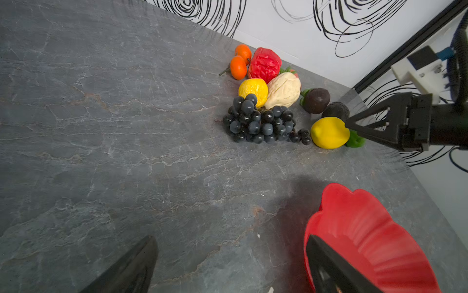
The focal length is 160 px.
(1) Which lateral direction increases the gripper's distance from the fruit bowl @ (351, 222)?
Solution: left
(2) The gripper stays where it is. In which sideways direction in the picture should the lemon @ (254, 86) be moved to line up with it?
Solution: left
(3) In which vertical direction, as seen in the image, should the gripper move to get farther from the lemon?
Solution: down
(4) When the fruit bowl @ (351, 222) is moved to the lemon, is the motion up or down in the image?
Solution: up
